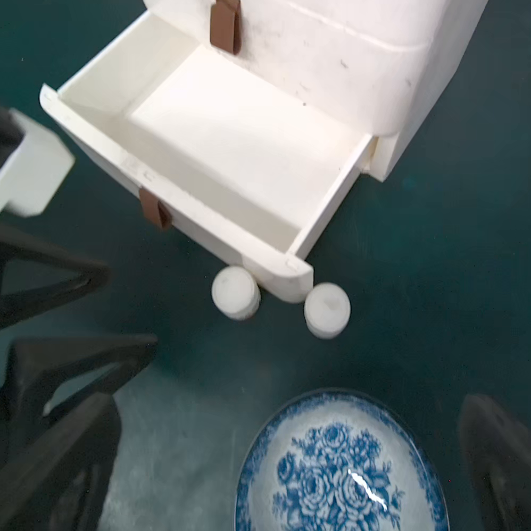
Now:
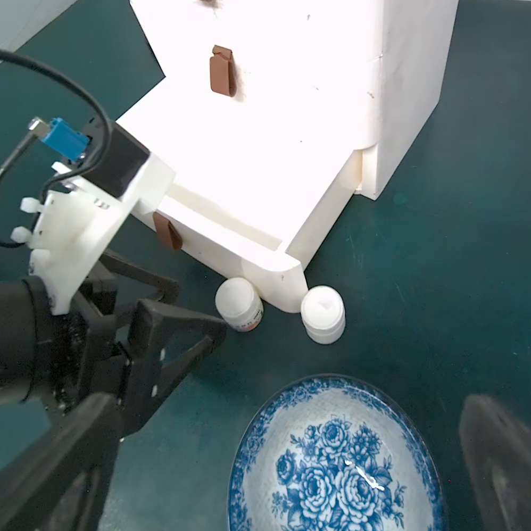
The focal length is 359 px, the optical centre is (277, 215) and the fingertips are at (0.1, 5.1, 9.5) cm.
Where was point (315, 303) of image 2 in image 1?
[320, 302]
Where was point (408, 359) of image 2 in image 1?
[409, 358]
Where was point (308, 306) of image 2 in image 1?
[313, 305]
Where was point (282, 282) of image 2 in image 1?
[289, 284]
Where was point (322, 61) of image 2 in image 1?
[355, 36]
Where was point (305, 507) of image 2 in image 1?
[304, 504]
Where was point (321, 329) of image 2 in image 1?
[325, 331]
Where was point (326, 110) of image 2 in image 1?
[348, 89]
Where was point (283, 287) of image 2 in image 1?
[288, 287]
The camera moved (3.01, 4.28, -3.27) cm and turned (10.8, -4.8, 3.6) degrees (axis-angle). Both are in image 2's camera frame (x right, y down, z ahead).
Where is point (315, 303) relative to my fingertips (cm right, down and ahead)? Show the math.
In image 1: (320, 302)
Lens distortion: small
Without the rotation = (320, 302) rotated by (-10.8, 4.8, -3.6) degrees = (363, 376)
Disparity in y = 376 - 303 = 73 px
Pixels from centre = 376 - 215 = 161 px
Depth = (focal length * move down - pixels from centre * move ahead) / disparity = (359 * 4.28 - 161 * (-3.27)) / 73 = (1536.52 - (-526.47)) / 73 = 2062.99 / 73 = 28.3 cm
Right of the camera ≈ 3.0 cm
Down from the camera ≈ 6.4 cm
Offset = (right, down, depth) - fingertips = (3.0, 6.4, 28.3) - (0.1, 5.1, 9.5) = (2.9, 1.3, 18.8) cm
Would the fingertips close on that exact spot? no
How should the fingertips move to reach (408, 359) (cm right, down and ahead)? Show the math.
In image 1: (409, 358)
Lens distortion: small
Without the rotation = (409, 358) rotated by (-10.8, 4.8, -3.6) degrees = (472, 440)
Disparity in y = 440 - 359 = 81 px
Pixels from centre = 440 - 215 = 225 px
Depth = (focal length * move down - pixels from centre * move ahead) / disparity = (359 * 4.28 - 225 * (-3.27)) / 81 = (1536.52 - (-735.75)) / 81 = 2272.27 / 81 = 28.1 cm
Right of the camera ≈ 10.3 cm
Down from the camera ≈ 10.5 cm
Offset = (right, down, depth) - fingertips = (10.3, 10.5, 28.1) - (0.1, 5.1, 9.5) = (10.2, 5.4, 18.6) cm
Would the fingertips close on that exact spot? no
